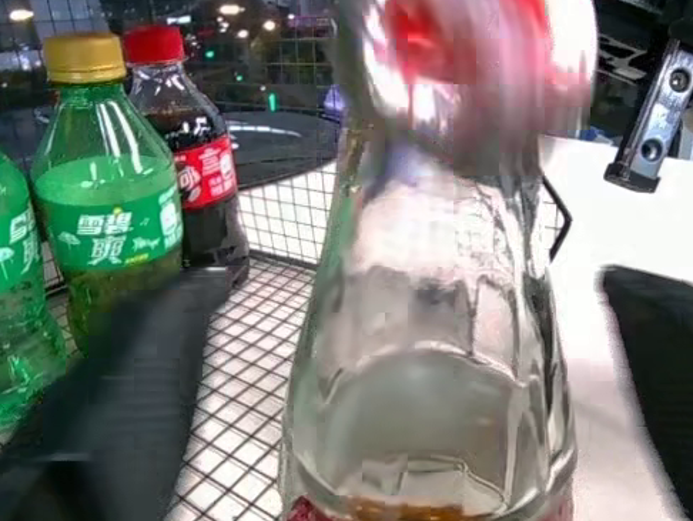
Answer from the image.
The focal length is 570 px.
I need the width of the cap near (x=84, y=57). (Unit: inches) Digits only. 0.8
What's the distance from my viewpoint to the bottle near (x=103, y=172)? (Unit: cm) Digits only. 23.5
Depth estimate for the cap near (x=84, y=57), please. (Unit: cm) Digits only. 22.5
